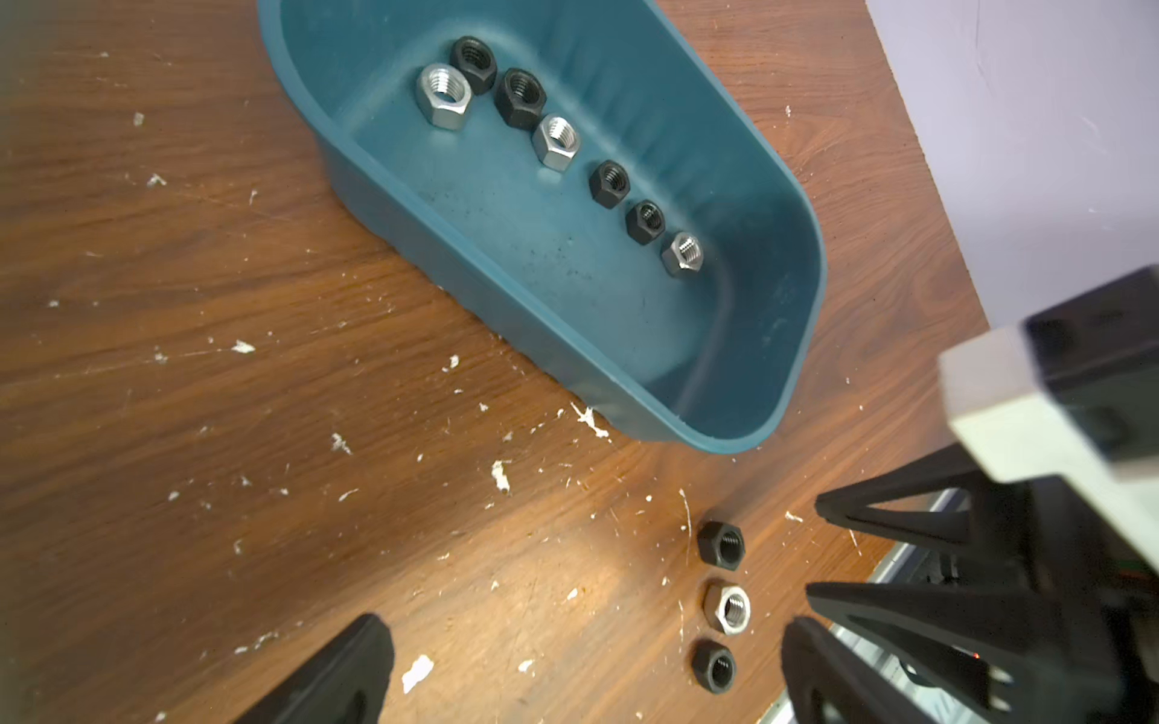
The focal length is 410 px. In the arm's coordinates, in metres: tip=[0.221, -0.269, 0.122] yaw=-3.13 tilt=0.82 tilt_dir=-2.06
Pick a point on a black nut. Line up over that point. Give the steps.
Black nut: at (718, 539)
Going straight down, the gripper lands at: (476, 561)
Gap right in the image: about 0.135 m
Gap up in the image: about 0.004 m
Image right, in the arm's axes = (cos(yaw), sin(yaw)) = (cos(-3.13), sin(-3.13)) = (-1.000, -0.012)
Image up, in the arm's axes = (-sin(yaw), cos(yaw)) = (0.012, -1.000)
Move = gap right * image right + gap up * image up = 0.135 * (-1.000, -0.012) + 0.004 * (0.012, -1.000) = (-0.135, -0.006) m
New position = tip + move = (0.221, -0.269) + (-0.135, -0.006) = (0.086, -0.275) m
Length of the move = sqrt((-0.135)^2 + (-0.006)^2) = 0.135 m
Already lined up (within 0.02 m)? 0.135 >= 0.02, so no
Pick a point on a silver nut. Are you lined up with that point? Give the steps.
Silver nut: at (440, 86)
Going straight down, the gripper lands at: (476, 561)
Gap right in the image: about -0.034 m
Gap up in the image: about 0.215 m
Image right, in the arm's axes = (cos(yaw), sin(yaw)) = (cos(-3.13), sin(-3.13)) = (-1.000, -0.012)
Image up, in the arm's axes = (-sin(yaw), cos(yaw)) = (0.012, -1.000)
Move = gap right * image right + gap up * image up = -0.034 * (-1.000, -0.012) + 0.215 * (0.012, -1.000) = (0.037, -0.215) m
New position = tip + move = (0.221, -0.269) + (0.037, -0.215) = (0.258, -0.484) m
Length of the move = sqrt(0.037^2 + (-0.215)^2) = 0.218 m
Lined up (within 0.02 m)? 0.218 >= 0.02, so no
